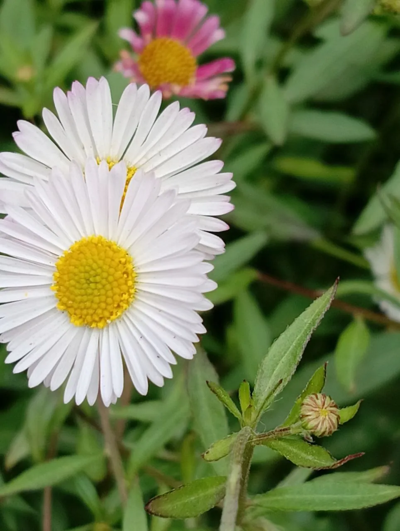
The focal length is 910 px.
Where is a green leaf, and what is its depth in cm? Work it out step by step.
Position in the image: (288, 352)
Opposite edges: (257, 418), (335, 282)
Size in the image = √((335 − 257)² + (418 − 282)²) = 157 px
Real size ≈ 1.4 cm
Distance = focal length × real size / size in the image = 910 × 1.4 / 157 = 8.1 cm
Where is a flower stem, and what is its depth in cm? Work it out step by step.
Position in the image: (113, 451)
Opposite edges: (99, 398), (125, 503)
Size in the image = √((125 − 99)² + (503 − 398)²) = 108 px
Real size ≈ 1.2 cm
Distance = focal length × real size / size in the image = 910 × 1.2 / 108 = 10.1 cm
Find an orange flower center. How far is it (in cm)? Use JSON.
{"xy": [167, 63], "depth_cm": 11.0}
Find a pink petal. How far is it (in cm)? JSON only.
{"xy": [207, 88], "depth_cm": 10.8}
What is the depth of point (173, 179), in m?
0.09
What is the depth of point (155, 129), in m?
0.08
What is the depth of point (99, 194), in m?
0.08
